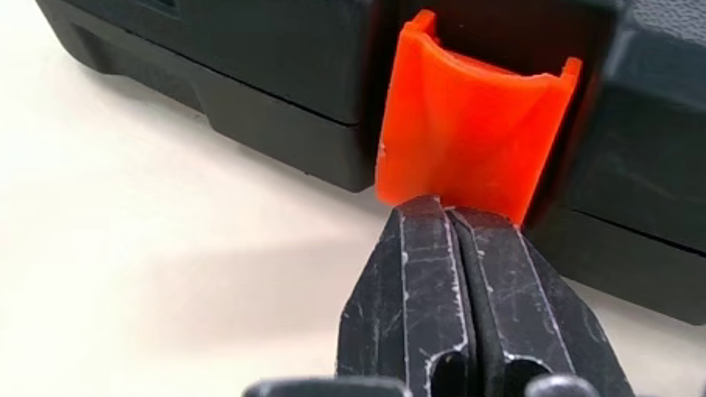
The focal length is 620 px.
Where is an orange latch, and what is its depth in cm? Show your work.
Location: (468, 128)
Endpoints: (387, 100), (548, 153)
Span in the image = sqrt((548 - 387)^2 + (153 - 100)^2) = 169 px
Real span ≈ 2.6 cm
Distance = focal length * real span / span in the image = 620 * 2.6 / 169 = 9.5 cm
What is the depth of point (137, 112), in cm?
15.0
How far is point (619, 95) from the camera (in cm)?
8.1
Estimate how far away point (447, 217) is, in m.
0.092
